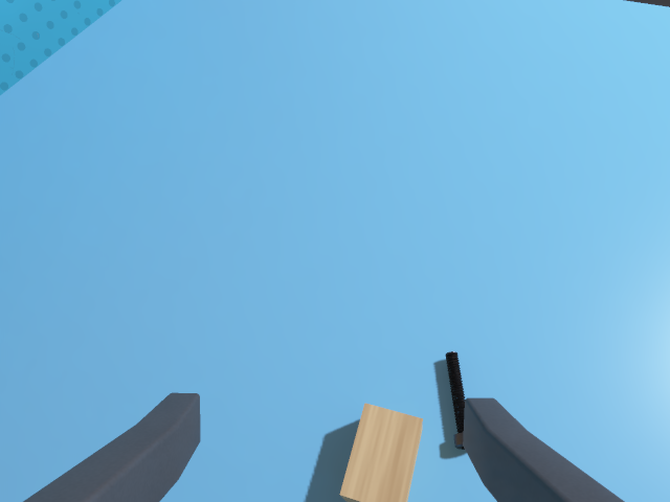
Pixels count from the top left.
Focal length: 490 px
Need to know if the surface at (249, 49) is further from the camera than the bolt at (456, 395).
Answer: yes
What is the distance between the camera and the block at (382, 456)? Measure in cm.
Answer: 19.4 centimeters
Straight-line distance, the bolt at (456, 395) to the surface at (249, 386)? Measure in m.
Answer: 0.099 meters
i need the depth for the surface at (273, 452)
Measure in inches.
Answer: 8.7 inches
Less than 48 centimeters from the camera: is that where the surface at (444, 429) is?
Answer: yes
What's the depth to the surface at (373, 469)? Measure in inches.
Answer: 7.6 inches
